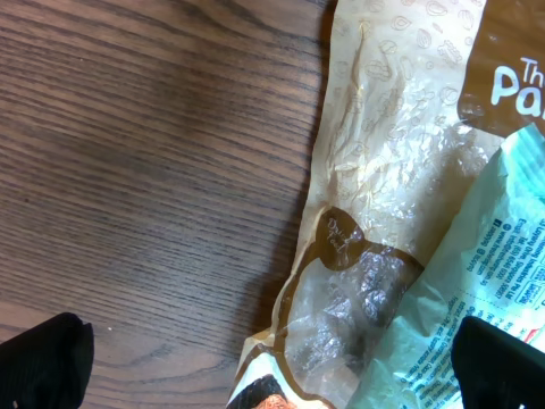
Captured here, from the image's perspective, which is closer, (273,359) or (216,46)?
(216,46)

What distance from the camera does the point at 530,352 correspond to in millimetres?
74

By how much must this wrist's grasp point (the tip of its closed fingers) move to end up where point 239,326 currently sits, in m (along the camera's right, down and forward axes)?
(-0.013, 0.024, 0.080)

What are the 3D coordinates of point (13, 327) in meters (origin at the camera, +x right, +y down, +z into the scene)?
(-0.130, 0.062, 0.179)

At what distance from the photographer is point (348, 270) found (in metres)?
0.13

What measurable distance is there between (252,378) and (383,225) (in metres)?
0.09

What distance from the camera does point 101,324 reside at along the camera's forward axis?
0.18 meters

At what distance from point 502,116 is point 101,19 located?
139mm

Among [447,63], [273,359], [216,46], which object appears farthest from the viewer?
[273,359]

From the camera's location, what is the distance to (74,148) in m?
0.15

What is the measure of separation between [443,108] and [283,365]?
0.12 metres

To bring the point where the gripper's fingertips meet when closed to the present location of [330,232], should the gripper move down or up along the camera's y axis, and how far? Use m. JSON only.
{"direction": "up", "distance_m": 0.024}

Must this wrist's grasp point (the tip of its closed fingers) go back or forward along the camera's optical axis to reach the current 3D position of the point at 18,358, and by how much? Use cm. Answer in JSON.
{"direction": "back", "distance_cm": 2.5}

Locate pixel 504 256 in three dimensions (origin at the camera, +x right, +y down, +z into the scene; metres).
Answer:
(0.058, 0.013, 0.093)

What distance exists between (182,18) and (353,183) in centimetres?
8.4

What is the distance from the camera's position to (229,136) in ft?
0.47

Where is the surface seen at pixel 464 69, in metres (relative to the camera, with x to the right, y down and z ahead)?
(0.058, -0.041, 0.113)

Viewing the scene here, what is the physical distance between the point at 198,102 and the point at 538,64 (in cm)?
11.4

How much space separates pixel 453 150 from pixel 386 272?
0.05 m

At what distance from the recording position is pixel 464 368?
0.09 metres

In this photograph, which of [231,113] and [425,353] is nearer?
[425,353]

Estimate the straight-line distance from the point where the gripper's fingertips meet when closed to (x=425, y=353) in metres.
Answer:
0.06

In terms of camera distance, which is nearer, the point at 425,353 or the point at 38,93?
the point at 425,353

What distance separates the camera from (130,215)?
6.18 inches

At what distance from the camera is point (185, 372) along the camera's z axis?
0.610 feet

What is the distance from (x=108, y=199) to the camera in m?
0.15

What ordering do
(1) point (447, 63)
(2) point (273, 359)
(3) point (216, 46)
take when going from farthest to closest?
(2) point (273, 359), (3) point (216, 46), (1) point (447, 63)
